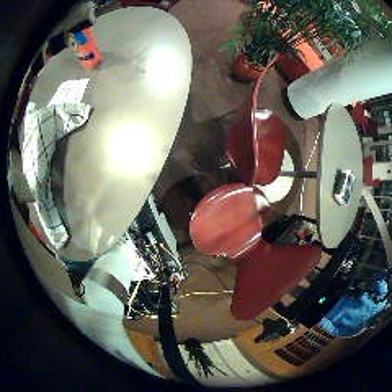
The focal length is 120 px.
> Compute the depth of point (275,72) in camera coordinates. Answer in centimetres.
87.8 centimetres
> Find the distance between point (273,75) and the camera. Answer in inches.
35.1 inches
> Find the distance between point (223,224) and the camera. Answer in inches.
26.5 inches
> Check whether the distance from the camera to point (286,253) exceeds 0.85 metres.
No
